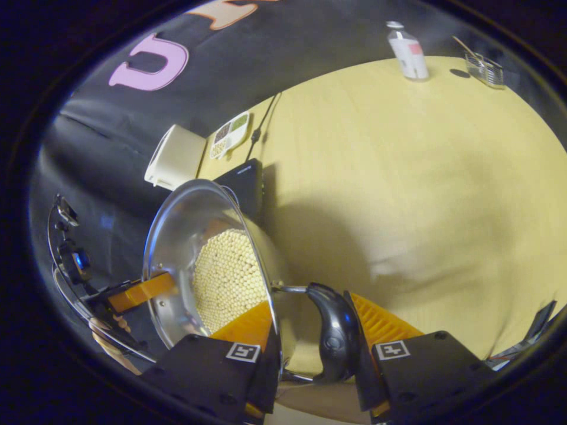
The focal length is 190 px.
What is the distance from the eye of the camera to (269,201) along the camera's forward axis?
0.351m

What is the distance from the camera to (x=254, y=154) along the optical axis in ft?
1.394

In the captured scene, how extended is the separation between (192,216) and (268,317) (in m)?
0.186

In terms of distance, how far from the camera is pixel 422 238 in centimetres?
18.2

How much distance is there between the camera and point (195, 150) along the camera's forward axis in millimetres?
577

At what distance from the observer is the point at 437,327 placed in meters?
0.129

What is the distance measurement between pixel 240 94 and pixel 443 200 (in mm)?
588

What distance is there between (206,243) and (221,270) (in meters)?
0.056

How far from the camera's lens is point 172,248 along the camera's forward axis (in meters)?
0.257

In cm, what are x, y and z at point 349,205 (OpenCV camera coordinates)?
(9.3, -1.2, 25.5)

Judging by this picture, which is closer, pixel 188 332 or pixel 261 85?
pixel 188 332

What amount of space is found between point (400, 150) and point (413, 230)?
5.47 inches

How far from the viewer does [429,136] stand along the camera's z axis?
202 mm

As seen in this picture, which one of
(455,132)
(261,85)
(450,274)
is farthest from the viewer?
(261,85)

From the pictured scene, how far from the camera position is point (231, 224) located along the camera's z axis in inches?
9.05

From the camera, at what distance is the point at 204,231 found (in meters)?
0.254

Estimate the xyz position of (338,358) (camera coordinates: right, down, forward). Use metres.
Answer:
(0.025, 0.089, 0.069)

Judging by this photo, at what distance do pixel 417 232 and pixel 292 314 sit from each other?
0.181 metres

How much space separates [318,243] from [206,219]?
0.528 ft

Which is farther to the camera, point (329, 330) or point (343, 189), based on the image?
point (343, 189)

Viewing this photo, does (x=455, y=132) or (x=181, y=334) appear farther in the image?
(x=181, y=334)

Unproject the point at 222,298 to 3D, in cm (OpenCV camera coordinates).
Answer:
(-8.8, 13.0, 22.3)

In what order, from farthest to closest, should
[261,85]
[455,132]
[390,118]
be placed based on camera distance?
[261,85], [390,118], [455,132]
